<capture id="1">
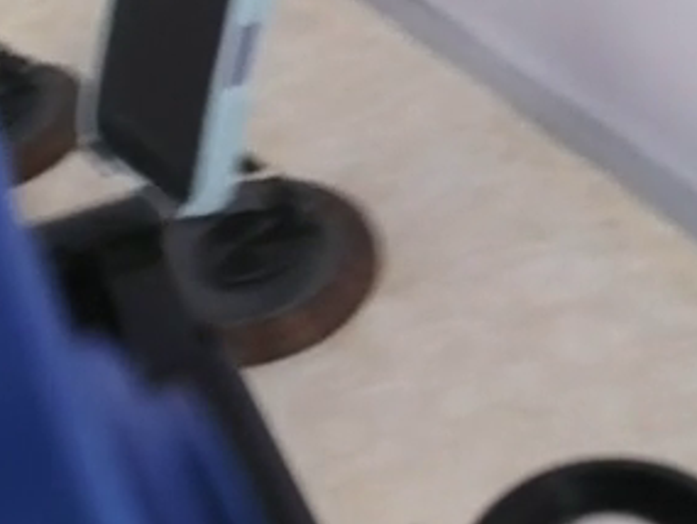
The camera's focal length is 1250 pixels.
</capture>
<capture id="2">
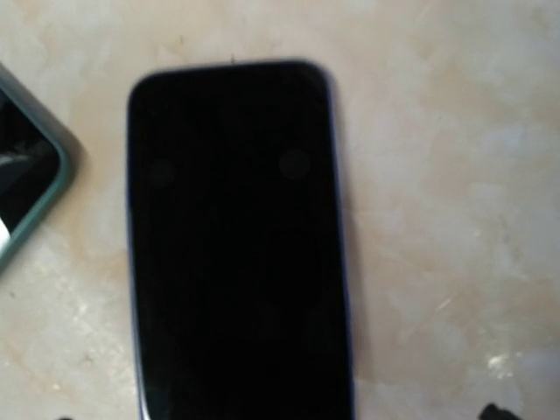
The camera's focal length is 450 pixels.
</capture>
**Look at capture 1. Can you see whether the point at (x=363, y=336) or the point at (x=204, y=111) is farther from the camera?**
the point at (x=363, y=336)

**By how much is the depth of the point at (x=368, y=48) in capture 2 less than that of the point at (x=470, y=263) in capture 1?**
11.1 in

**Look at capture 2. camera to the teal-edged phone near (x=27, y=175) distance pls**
about 5.8 in

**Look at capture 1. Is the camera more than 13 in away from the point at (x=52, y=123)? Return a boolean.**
true

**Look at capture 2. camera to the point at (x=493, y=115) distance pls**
about 6.0 in

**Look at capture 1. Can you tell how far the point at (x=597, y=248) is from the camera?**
about 17.1 in

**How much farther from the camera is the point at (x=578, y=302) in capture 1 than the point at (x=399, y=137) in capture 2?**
10.4 in

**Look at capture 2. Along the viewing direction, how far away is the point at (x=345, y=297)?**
about 5.6 in

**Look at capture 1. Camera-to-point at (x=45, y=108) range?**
about 21.1 in

